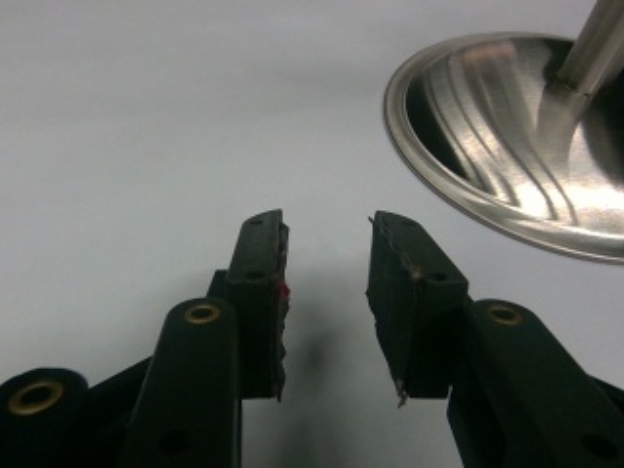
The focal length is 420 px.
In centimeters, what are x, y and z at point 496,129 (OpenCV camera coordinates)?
(7.4, -4.2, 17.6)

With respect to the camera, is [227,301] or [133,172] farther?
[133,172]

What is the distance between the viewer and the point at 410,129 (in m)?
0.175

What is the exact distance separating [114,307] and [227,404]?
9.3 cm

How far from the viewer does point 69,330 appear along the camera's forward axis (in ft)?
0.399

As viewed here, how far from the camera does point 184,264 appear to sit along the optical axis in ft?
0.452

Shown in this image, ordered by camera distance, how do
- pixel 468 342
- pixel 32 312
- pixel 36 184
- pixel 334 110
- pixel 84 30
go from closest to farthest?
pixel 468 342 → pixel 32 312 → pixel 36 184 → pixel 334 110 → pixel 84 30

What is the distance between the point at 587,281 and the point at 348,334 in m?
0.078

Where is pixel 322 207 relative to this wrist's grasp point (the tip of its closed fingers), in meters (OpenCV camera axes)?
(0.000, -0.012, 0.042)

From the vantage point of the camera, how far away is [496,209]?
151 millimetres

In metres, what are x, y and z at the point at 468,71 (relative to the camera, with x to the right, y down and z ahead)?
(0.073, -0.076, 0.201)

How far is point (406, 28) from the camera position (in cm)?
23.9

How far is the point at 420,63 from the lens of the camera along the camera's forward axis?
0.207 metres

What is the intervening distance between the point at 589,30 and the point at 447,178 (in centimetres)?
7.3

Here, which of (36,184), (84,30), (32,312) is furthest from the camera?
(84,30)

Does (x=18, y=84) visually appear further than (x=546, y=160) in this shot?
Yes

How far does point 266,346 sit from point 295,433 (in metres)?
0.046

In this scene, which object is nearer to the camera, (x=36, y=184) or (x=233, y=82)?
(x=36, y=184)

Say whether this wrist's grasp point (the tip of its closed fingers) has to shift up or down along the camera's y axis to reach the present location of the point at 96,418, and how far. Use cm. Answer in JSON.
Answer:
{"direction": "down", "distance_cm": 2.4}

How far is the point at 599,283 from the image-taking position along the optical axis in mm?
136

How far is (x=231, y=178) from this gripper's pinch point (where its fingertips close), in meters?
0.066

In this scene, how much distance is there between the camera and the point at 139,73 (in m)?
0.208

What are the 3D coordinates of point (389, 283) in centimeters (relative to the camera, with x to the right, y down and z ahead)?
(1.5, 1.0, 8.3)

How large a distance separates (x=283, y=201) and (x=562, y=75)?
125 millimetres

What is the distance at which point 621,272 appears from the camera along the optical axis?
0.457 ft

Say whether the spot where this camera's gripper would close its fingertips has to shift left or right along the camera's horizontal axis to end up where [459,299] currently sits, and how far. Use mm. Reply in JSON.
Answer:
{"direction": "right", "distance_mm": 20}

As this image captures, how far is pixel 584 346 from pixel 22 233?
0.602 feet
